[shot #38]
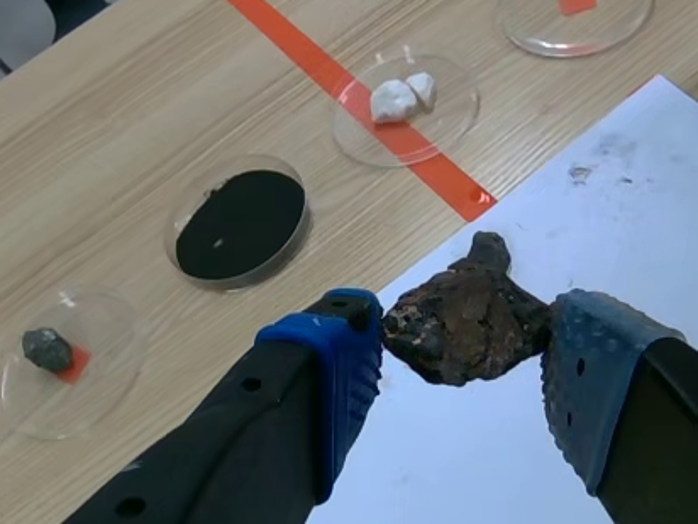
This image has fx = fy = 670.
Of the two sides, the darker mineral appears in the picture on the right.
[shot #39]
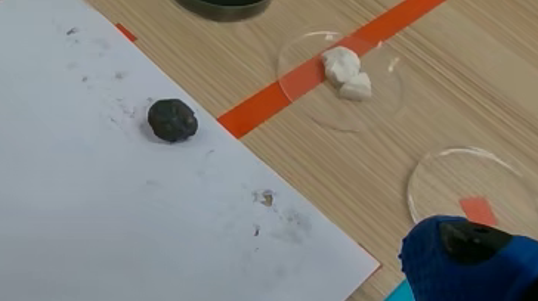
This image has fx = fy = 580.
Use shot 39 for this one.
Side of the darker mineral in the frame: left.
